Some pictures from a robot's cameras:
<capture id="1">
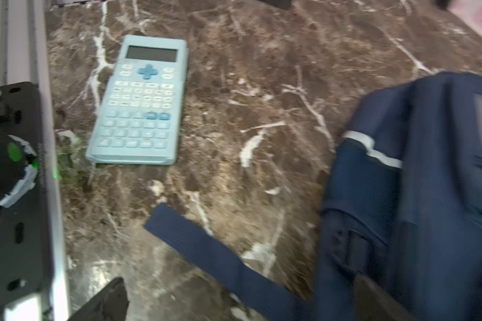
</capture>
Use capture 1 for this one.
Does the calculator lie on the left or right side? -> Left.
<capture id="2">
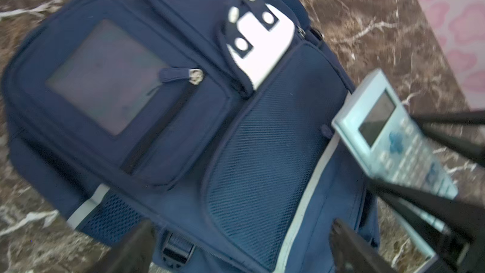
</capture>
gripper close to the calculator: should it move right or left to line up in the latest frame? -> Right.
